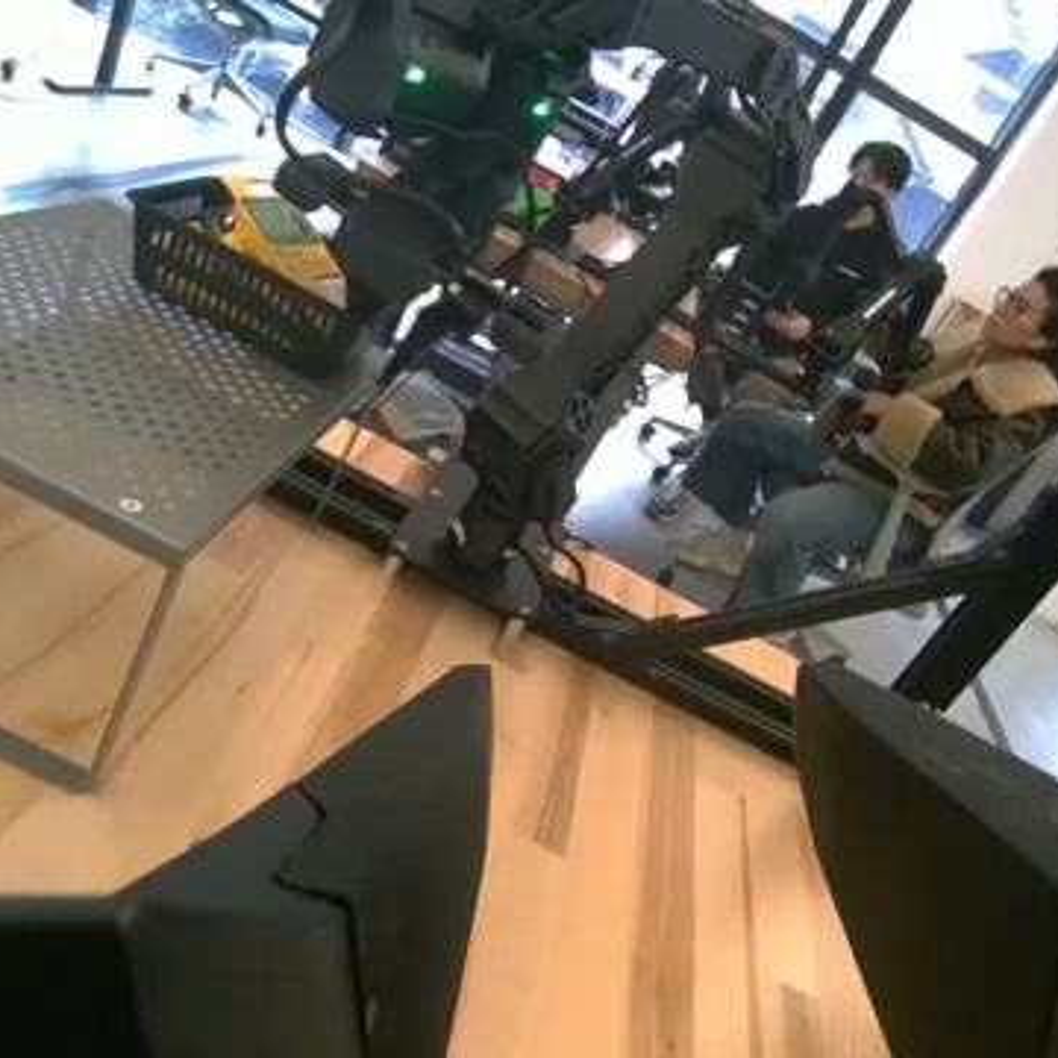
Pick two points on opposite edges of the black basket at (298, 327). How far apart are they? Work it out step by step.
Physical span ≈ 15.0 cm
Edge pixels: (142, 189), (319, 378)
Span in the image = √((319 − 142)² + (378 − 189)²) = 259 px
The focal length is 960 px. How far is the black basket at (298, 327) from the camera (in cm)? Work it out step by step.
Distance from the camera = focal length × physical span ÷ span in the image = 960 × 15.0 ÷ 259 = 55.6 cm
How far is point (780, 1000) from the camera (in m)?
0.560
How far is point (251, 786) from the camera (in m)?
0.506
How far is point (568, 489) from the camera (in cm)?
72.0
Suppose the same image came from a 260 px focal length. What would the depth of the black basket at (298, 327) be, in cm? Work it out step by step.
Distance from the camera = focal length × physical span ÷ span in the image = 260 × 15.0 ÷ 259 = 15.1 cm
